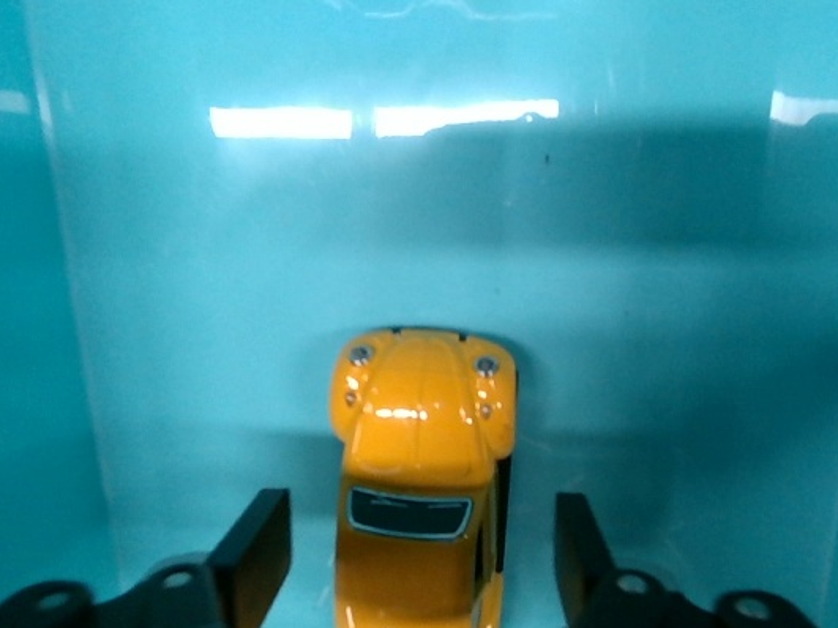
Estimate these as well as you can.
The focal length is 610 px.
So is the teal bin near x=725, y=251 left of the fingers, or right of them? Right.
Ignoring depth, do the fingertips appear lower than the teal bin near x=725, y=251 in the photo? Yes.
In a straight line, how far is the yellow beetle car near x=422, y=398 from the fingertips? 41mm.
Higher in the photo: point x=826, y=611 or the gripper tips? The gripper tips.
